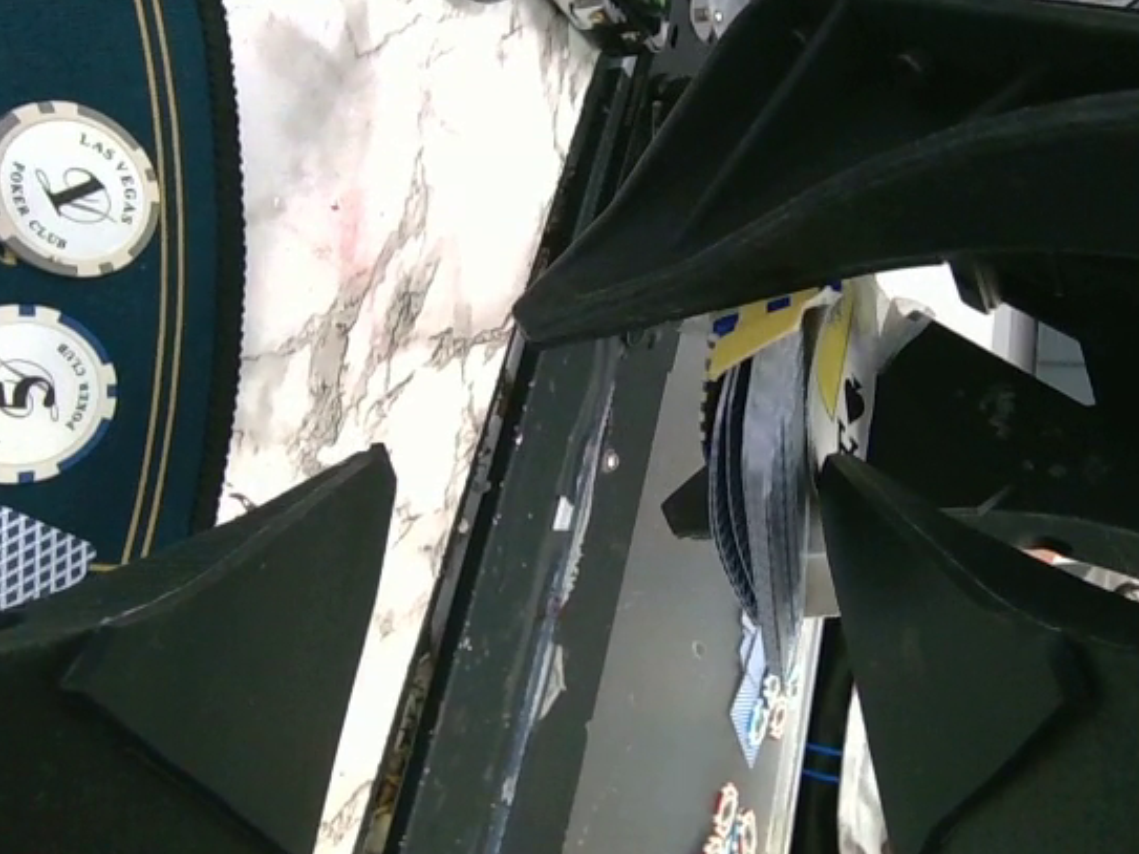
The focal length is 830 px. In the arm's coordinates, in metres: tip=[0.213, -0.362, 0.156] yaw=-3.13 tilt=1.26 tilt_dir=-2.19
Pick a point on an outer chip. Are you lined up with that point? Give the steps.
Outer chip: at (68, 194)
Spot straight below the gripper: (603, 471)
Error right in the picture ≈ -0.025 m
Error up in the picture ≈ 0.059 m
Picture right, in the arm's axes = (cos(yaw), sin(yaw)) = (cos(-3.13), sin(-3.13)) = (-1.000, -0.012)
Picture up, in the arm's axes = (-sin(yaw), cos(yaw)) = (0.012, -1.000)
Move = error right × picture right + error up × picture up = -0.025 × (-1.000, -0.012) + 0.059 × (0.012, -1.000) = (0.026, -0.059) m
Goal = tip + move = (0.213, -0.362) + (0.026, -0.059) = (0.239, -0.421) m
Length of the move = √(0.026² + (-0.059)²) = 0.064 m
Lined up (within 0.02 m)? 0.064 ≥ 0.02, so no
